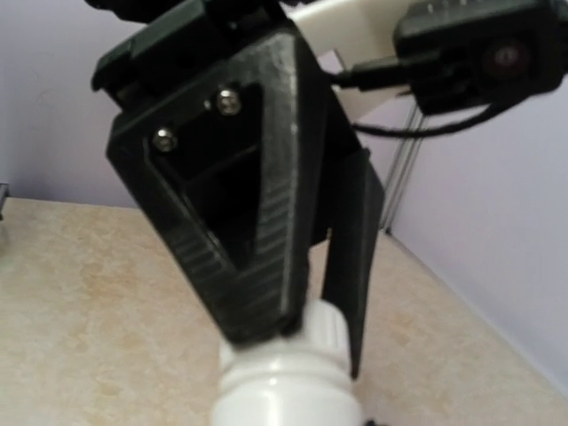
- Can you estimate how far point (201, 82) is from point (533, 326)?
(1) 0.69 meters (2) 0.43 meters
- 1
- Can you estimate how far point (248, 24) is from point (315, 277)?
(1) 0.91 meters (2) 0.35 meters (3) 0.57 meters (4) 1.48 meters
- 3
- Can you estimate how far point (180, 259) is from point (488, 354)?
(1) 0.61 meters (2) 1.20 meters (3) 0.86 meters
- 1
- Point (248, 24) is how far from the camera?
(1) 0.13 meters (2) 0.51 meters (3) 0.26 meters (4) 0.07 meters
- 1
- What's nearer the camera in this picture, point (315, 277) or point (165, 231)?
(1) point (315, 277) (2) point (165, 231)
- 2
